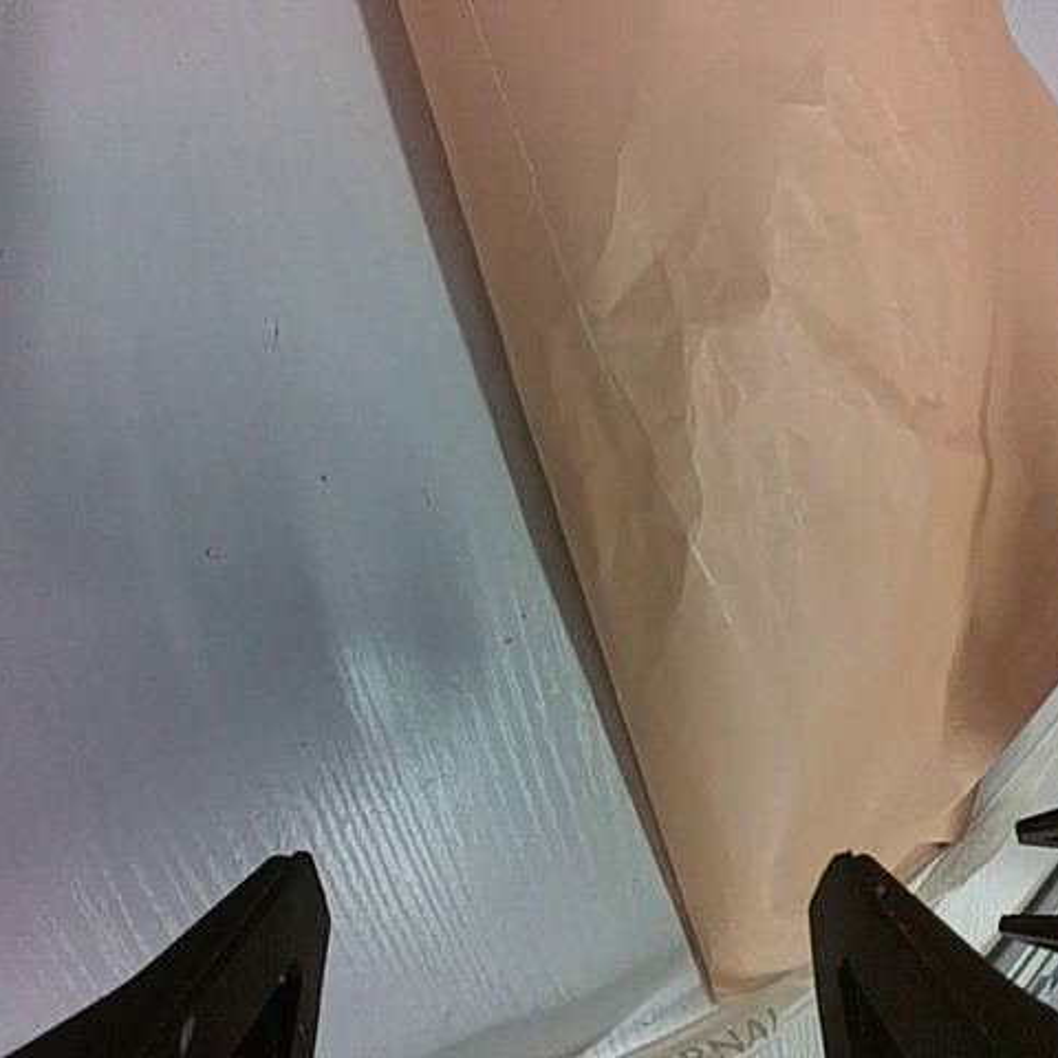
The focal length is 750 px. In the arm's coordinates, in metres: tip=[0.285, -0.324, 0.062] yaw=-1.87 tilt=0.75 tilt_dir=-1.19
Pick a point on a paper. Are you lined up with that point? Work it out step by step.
Paper: at (818, 397)
Going straight down, the gripper lands at: (412, 776)
Gap right in the picture ≈ 0.057 m
Gap up in the picture ≈ 0.073 m
Picture right, in the arm's axes = (cos(yaw), sin(yaw)) = (cos(-1.87), sin(-1.87)) = (-0.295, -0.956)
Picture up, in the arm's axes = (-sin(yaw), cos(yaw)) = (0.956, -0.295)
Move = gap right * picture right + gap up * picture up = 0.057 * (-0.295, -0.956) + 0.073 * (0.956, -0.295) = (0.053, -0.076) m
Goal = tip + move = (0.285, -0.324) + (0.053, -0.076) = (0.338, -0.400) m
Distance to move = sqrt(0.053^2 + (-0.076)^2) = 0.093 m
Lined up (within 0.02 m)? 0.093 >= 0.02, so no
